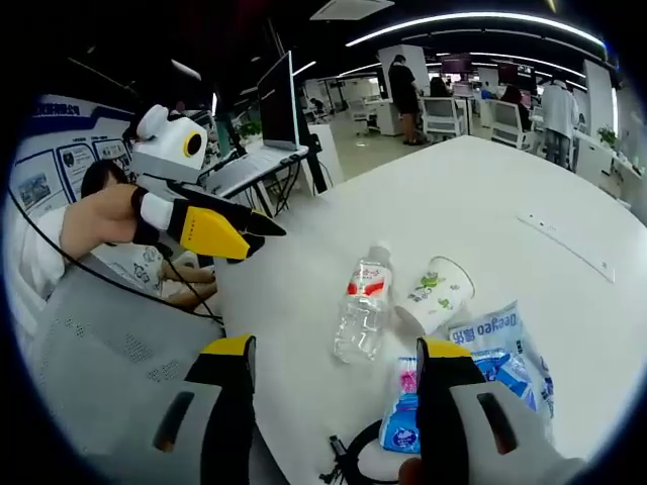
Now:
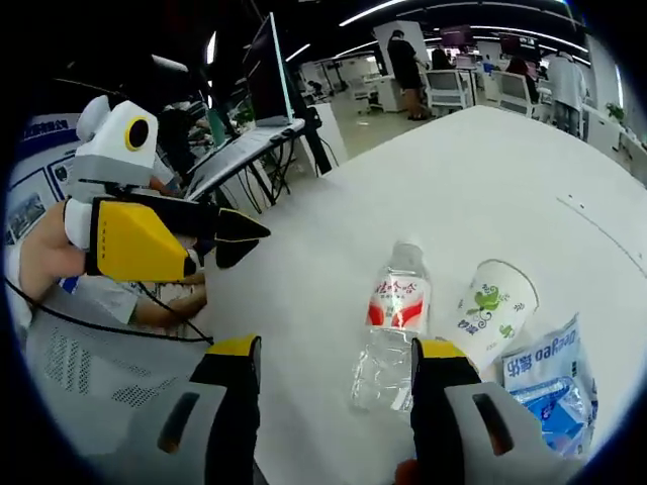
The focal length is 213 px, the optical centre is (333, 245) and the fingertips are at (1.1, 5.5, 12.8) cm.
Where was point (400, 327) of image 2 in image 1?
[367, 295]
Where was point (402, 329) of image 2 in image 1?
[369, 297]
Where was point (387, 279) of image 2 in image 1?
[361, 267]
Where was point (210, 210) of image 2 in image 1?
[245, 210]
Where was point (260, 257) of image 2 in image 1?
[263, 256]
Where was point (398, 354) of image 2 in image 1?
[366, 313]
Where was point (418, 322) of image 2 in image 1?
[380, 294]
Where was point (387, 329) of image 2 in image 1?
[359, 297]
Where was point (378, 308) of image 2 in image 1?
[354, 285]
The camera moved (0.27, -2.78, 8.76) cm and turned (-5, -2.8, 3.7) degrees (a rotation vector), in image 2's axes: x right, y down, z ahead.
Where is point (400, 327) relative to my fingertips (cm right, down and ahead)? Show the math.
In image 1: (367, 295)
Lens distortion: too large to triangulate
Estimated depth ≈ 14.3 cm
Right of the camera ≈ 5.0 cm
Down from the camera ≈ 6.1 cm
Offset = (right, down, depth) − fingertips = (5.0, 6.1, 14.3) − (1.1, 5.5, 12.8) = (3.9, 0.6, 1.5) cm
Between the fingers? no
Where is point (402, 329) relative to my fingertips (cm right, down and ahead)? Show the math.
In image 1: (369, 297)
Lens distortion: too large to triangulate
Estimated depth ≈ 14.2 cm
Right of the camera ≈ 5.1 cm
Down from the camera ≈ 6.2 cm
Offset = (right, down, depth) − fingertips = (5.1, 6.2, 14.2) − (1.1, 5.5, 12.8) = (4.0, 0.7, 1.4) cm
Between the fingers? maybe
